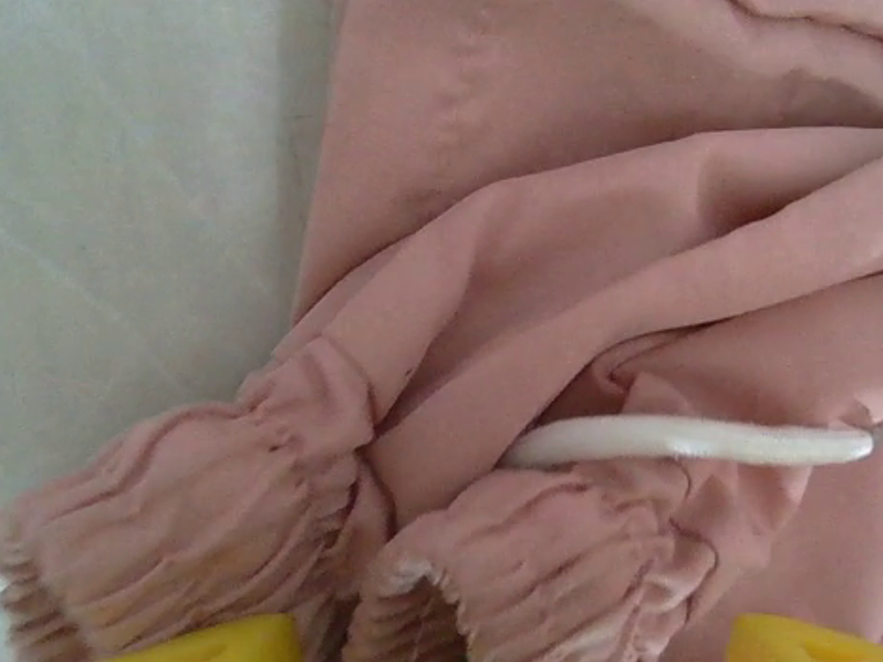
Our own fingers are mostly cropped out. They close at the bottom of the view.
Would the gripper have to move left or right to meet the puffy waistband at 178,505?
Answer:
Left, judging by the image.
